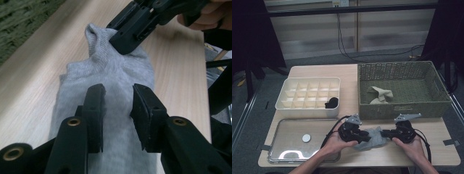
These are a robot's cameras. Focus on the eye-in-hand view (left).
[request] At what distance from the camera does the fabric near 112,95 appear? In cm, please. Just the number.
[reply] 10.1
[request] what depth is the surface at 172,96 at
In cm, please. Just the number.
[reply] 16.9
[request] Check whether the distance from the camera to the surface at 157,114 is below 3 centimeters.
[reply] nope
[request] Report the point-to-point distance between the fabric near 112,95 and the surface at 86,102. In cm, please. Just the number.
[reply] 2.8
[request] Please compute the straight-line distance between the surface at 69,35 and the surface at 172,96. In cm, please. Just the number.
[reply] 12.7
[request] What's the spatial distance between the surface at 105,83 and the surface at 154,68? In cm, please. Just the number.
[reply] 9.1
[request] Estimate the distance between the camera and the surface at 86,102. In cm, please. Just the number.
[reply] 7.6
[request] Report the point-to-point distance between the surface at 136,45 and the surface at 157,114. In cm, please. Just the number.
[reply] 8.1
